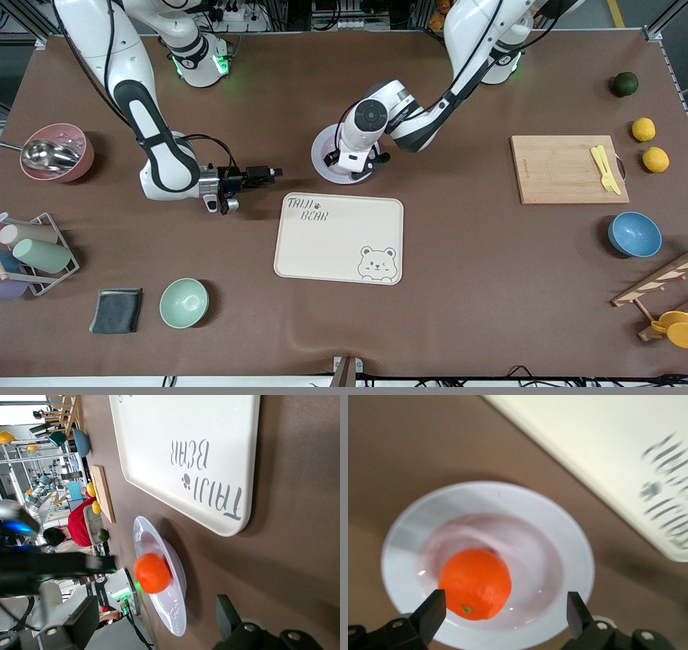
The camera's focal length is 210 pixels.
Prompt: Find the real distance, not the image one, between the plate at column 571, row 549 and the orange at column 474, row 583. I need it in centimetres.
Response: 10.0

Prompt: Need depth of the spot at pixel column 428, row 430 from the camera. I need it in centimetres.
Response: 18.2

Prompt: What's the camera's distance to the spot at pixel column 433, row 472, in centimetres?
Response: 19.7

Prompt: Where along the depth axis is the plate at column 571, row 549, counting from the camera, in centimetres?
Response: 21.0

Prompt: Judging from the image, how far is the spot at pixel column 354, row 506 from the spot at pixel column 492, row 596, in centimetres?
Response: 16.8

